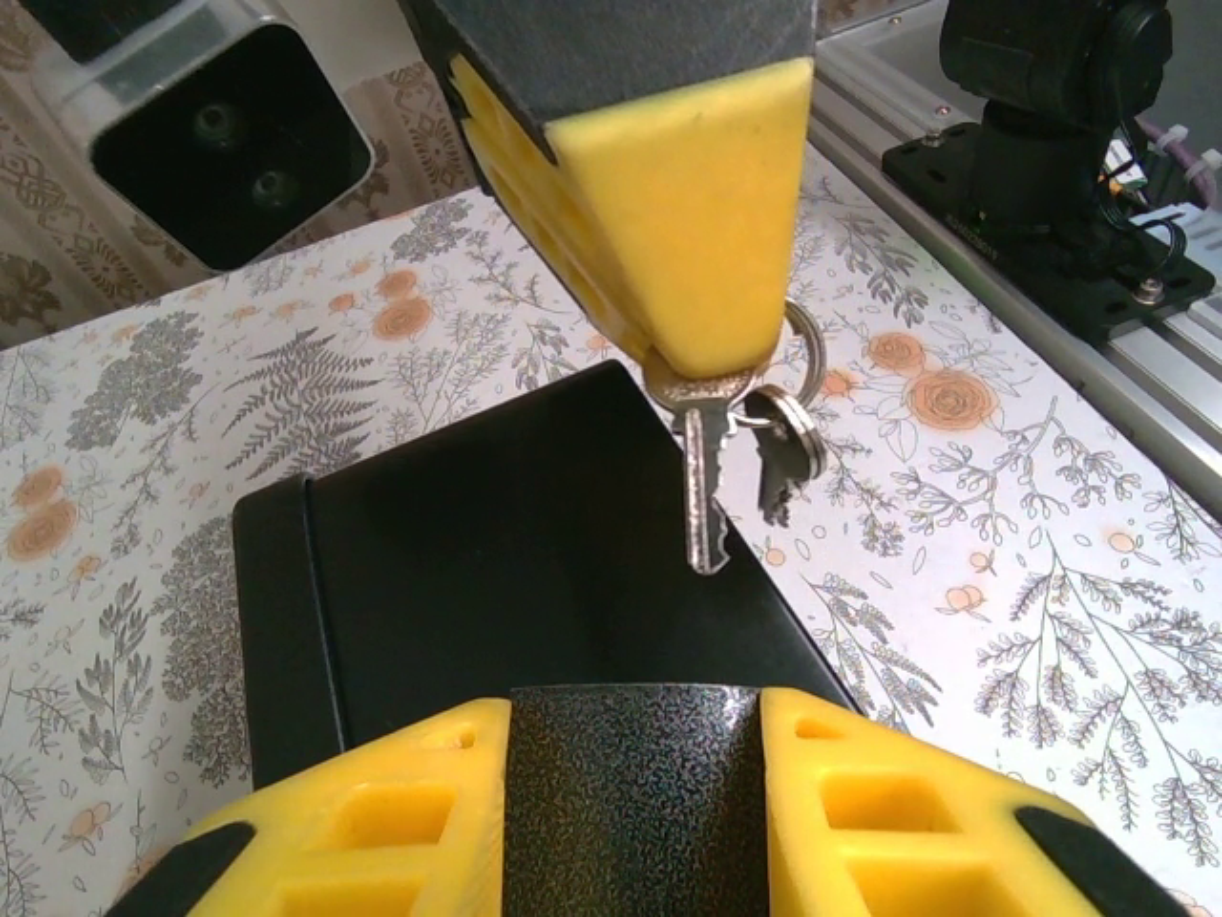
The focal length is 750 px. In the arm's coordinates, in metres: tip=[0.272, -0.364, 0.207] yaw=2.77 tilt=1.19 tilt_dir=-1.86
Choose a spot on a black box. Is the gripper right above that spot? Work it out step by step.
Black box: pixel (478, 554)
Going straight down, the gripper lands at: (631, 732)
Gap right in the picture ≈ -0.032 m
Gap up in the picture ≈ 0.042 m
Picture right, in the arm's axes = (cos(yaw), sin(yaw)) = (cos(2.77), sin(2.77)) = (-0.932, 0.363)
Picture up, in the arm's axes = (-sin(yaw), cos(yaw)) = (-0.363, -0.932)
Move = gap right * picture right + gap up * picture up = -0.032 * (-0.932, 0.363) + 0.042 * (-0.363, -0.932) = (0.015, -0.051) m
Goal = tip + move = (0.272, -0.364) + (0.015, -0.051) = (0.287, -0.415) m
Distance to move = sqrt(0.015^2 + (-0.051)^2) = 0.053 m
Lined up (within 0.02 m)? 0.053 >= 0.02, so no
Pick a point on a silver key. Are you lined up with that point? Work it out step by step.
Silver key: pixel (703, 488)
Going straight down, the gripper lands at: (631, 732)
Gap right in the picture ≈ 0.014 m
Gap up in the picture ≈ 0.026 m
Picture right, in the arm's axes = (cos(yaw), sin(yaw)) = (cos(2.77), sin(2.77)) = (-0.932, 0.363)
Picture up, in the arm's axes = (-sin(yaw), cos(yaw)) = (-0.363, -0.932)
Move = gap right * picture right + gap up * picture up = 0.014 * (-0.932, 0.363) + 0.026 * (-0.363, -0.932) = (-0.022, -0.019) m
Goal = tip + move = (0.272, -0.364) + (-0.022, -0.019) = (0.250, -0.383) m
Distance to move = sqrt((-0.022)^2 + (-0.019)^2) = 0.029 m
Lined up (within 0.02 m)? 0.029 >= 0.02, so no
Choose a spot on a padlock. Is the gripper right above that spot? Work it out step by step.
Padlock: pixel (640, 803)
Going straight down, the gripper lands at: (631, 732)
Gap right in the picture ≈ 0.002 m
Gap up in the picture ≈ -0.011 m
Picture right, in the arm's axes = (cos(yaw), sin(yaw)) = (cos(2.77), sin(2.77)) = (-0.932, 0.363)
Picture up, in the arm's axes = (-sin(yaw), cos(yaw)) = (-0.363, -0.932)
Move = gap right * picture right + gap up * picture up = 0.002 * (-0.932, 0.363) + (-0.011) * (-0.363, -0.932) = (0.002, 0.011) m
Goal = tip + move = (0.272, -0.364) + (0.002, 0.011) = (0.274, -0.353) m
Distance to move = sqrt(0.002^2 + 0.011^2) = 0.011 m
Lined up (within 0.02 m)? 0.011 < 0.02, so yes
